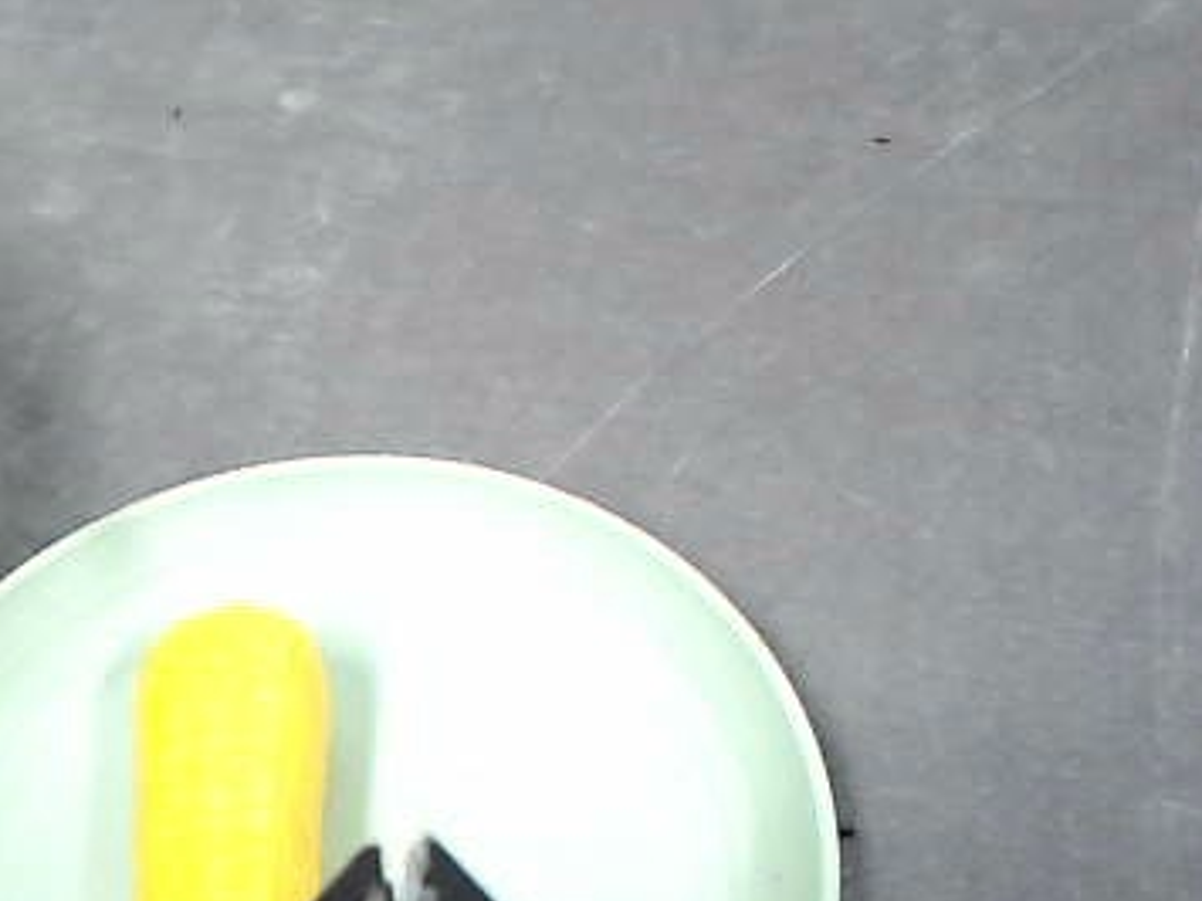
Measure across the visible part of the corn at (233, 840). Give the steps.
Actual span ≈ 3.7 cm
Opposite edges: (132, 839), (321, 841)
Span in pixels = √((321 - 132)² + (841 - 839)²) = 189 px
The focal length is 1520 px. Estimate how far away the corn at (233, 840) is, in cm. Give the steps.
Depth = focal length · actual span / span in pixels = 1520 · 3.7 / 189 = 29.8 cm
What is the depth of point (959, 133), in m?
0.470
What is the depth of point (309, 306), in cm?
44.6
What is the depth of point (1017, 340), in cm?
41.0
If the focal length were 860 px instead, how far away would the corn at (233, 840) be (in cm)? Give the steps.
Depth = focal length · actual span / span in pixels = 860 · 3.7 / 189 = 16.8 cm
